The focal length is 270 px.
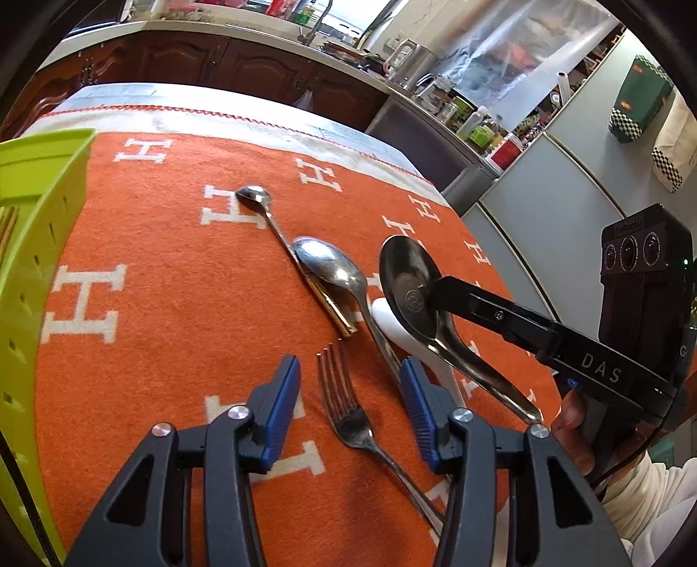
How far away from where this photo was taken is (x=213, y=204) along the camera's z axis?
160 mm

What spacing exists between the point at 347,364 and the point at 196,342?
0.266ft

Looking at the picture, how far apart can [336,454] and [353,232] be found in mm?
172

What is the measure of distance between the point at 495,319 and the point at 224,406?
0.438 feet

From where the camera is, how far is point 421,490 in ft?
0.389

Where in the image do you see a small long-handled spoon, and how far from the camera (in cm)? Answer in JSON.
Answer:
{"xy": [257, 196], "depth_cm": 17.9}

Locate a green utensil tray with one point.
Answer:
(31, 244)

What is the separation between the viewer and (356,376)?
144 millimetres

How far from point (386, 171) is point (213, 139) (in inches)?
10.11

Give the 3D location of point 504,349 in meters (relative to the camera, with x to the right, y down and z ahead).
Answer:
(0.175, 0.058, 0.256)

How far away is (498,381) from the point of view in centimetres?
12.0

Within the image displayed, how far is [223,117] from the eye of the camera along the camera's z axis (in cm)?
23.9

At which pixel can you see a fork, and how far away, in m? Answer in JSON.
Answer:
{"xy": [344, 406], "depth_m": 0.129}

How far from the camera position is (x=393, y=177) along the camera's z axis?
14.54 inches

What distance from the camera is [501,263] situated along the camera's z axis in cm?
66.5

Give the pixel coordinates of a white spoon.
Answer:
(392, 323)

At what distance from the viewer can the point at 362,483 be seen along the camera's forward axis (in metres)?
0.108

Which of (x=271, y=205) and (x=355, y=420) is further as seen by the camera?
(x=271, y=205)

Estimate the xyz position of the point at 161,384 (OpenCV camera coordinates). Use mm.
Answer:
(-79, 37, 89)

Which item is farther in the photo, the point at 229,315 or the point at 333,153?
the point at 333,153

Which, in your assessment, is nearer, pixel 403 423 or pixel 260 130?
pixel 403 423
